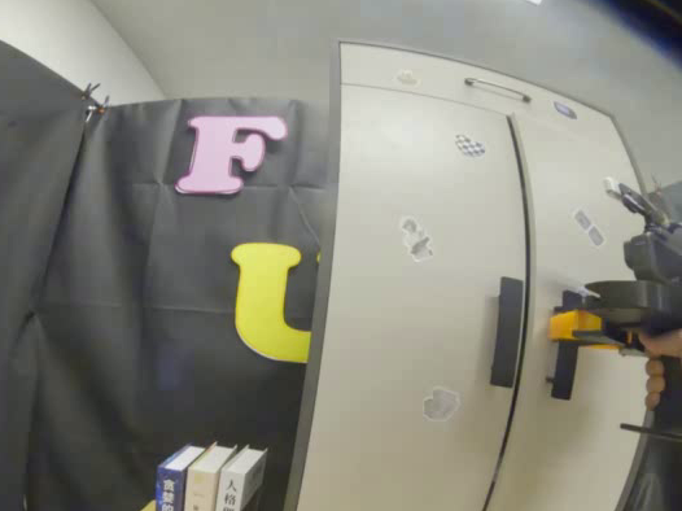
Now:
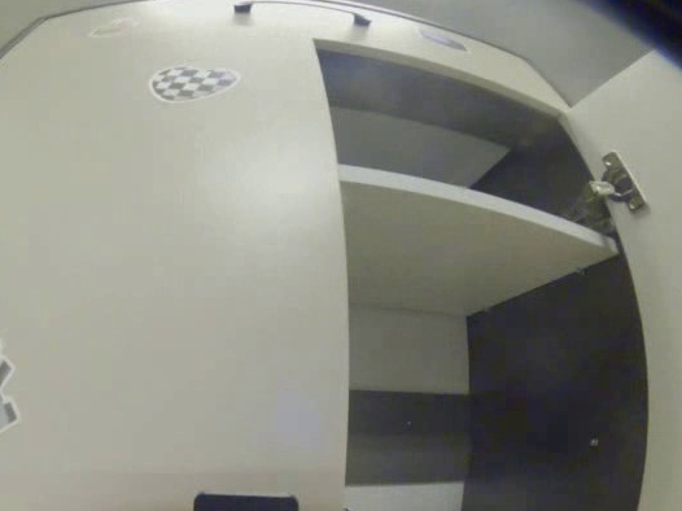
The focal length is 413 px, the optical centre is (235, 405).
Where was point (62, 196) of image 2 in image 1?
[429, 186]
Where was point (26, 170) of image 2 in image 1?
[410, 169]
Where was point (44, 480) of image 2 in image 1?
[432, 278]
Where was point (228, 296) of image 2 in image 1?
[486, 233]
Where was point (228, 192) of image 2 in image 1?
[484, 199]
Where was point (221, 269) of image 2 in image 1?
[484, 224]
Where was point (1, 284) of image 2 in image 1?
[413, 212]
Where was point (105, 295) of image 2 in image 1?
[451, 225]
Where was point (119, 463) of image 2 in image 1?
[456, 275]
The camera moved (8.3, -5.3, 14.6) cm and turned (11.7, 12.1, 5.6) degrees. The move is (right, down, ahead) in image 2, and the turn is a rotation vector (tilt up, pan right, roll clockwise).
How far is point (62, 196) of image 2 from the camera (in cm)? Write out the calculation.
Same point in image 1: (429, 186)
Lens distortion: too large to triangulate
Depth by eye ≈ 6.5 cm
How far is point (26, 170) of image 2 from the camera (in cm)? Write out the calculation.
Same point in image 1: (410, 169)
Lens distortion: too large to triangulate
Depth by eye ≈ 6.5 cm
